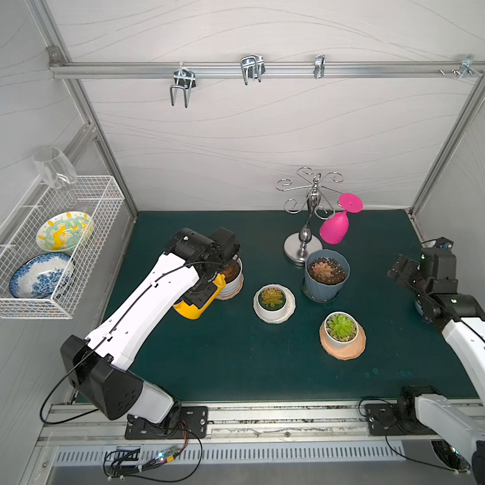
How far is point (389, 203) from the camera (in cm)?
127.7
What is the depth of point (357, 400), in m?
0.785
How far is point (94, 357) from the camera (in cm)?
46.6
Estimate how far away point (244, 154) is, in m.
1.074
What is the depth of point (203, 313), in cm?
79.4
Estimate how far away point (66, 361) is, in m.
0.420
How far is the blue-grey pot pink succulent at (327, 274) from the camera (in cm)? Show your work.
Edges: (327, 248), (327, 301)
True size ≈ 16.9 cm
Size in pixels = 301 − 248 = 53 px
Focal length ≈ 300 px
Depth = focal length × true size / size in pixels = 300 × 16.9 / 53 = 95.7 cm
